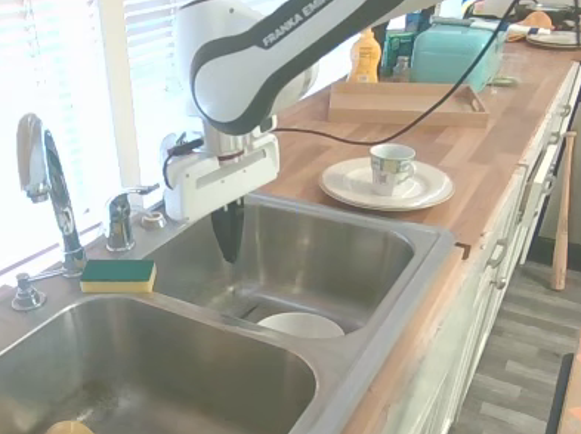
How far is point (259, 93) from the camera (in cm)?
59.0
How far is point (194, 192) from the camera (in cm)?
75.3
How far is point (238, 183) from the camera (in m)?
0.81
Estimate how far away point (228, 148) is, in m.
0.75
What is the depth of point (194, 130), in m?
0.74
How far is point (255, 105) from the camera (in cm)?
59.8
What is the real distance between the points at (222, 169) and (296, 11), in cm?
26.5
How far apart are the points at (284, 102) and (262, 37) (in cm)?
9.2
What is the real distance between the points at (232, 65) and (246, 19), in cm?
12.2
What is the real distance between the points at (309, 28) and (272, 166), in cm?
31.0
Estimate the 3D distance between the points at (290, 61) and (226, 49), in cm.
6.8
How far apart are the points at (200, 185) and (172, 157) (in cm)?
5.4
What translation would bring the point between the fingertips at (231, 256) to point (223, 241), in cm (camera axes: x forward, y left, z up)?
-2.4, 1.1, 2.0
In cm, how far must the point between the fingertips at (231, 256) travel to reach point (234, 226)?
5.1
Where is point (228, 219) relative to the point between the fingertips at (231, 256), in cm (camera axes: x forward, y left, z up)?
-4.7, 0.5, 4.9
